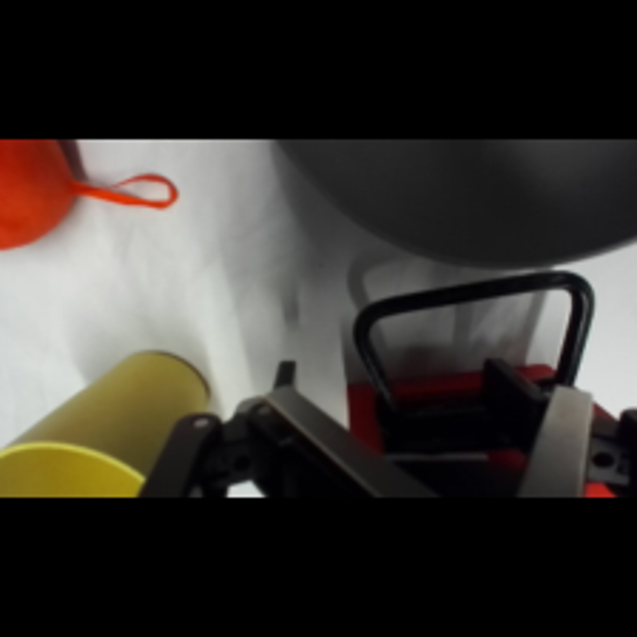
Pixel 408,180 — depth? Maybe 13.5 centimetres.
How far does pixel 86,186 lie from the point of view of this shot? Approximately 15.5 centimetres.
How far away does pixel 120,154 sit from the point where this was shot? Pixel 120,154 sits about 15.8 centimetres away.
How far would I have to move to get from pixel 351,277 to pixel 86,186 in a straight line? Just about 13.0 centimetres.
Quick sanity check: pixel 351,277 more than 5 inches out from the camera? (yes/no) Yes.
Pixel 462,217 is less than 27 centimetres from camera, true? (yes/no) Yes.
